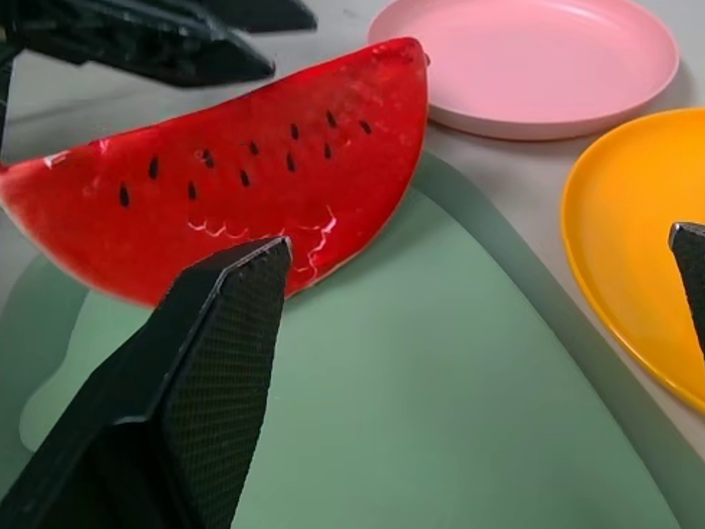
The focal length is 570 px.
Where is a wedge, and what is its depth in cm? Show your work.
Position in the image: (221, 178)
Edge pixels: (50, 257), (423, 141)
Apparent size = √((423 − 50)² + (257 − 141)²) = 391 px
True size ≈ 14.2 cm
Distance = focal length × true size / apparent size = 570 × 14.2 / 391 = 20.7 cm
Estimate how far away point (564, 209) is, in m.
0.241
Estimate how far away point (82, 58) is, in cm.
19.4
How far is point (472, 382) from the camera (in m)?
0.199
